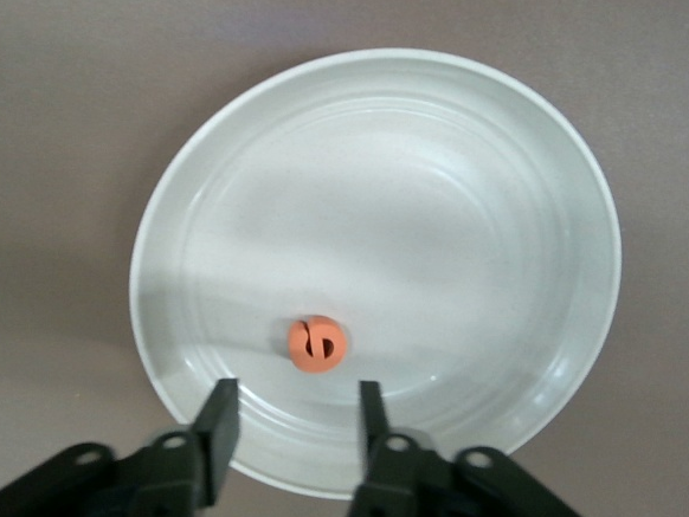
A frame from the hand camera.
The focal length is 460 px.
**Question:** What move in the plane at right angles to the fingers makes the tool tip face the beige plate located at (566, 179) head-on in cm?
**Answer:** right 10.4 centimeters, up 8.2 centimeters

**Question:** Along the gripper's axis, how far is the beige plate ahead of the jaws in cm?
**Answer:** 2.5 centimeters

